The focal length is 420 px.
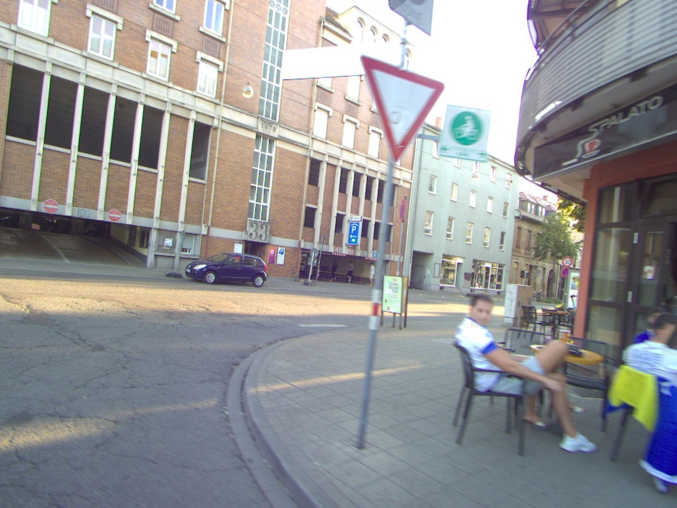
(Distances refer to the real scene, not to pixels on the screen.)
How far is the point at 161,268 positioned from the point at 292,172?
32.7ft

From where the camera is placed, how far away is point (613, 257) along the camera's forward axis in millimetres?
7838

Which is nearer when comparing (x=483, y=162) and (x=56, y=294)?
(x=483, y=162)

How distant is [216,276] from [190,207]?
17.7 ft

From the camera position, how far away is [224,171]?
77.7 ft

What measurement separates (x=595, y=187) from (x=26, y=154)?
2094cm

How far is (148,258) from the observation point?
2147 cm

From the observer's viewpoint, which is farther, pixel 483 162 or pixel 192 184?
pixel 192 184

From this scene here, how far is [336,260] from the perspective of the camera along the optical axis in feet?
114

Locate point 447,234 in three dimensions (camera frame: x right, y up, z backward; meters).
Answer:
(9.80, 1.70, -38.25)

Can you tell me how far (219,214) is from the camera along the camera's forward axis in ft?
77.4

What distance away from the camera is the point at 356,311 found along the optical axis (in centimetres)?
1409

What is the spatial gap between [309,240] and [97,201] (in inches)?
510

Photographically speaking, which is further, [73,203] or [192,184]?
[192,184]

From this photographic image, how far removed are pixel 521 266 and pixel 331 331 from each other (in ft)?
144

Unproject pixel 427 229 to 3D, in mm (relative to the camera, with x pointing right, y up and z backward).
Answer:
(7712, 2046, -36510)

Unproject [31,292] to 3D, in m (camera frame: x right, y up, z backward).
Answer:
(-7.00, -0.84, -9.22)

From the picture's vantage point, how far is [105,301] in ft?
30.4

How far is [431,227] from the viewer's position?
3677cm

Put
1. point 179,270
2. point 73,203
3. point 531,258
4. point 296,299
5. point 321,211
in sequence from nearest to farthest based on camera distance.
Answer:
1. point 296,299
2. point 73,203
3. point 179,270
4. point 321,211
5. point 531,258

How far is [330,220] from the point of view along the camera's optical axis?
1155 inches

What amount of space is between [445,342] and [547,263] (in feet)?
164

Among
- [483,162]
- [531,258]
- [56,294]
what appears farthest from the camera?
[531,258]
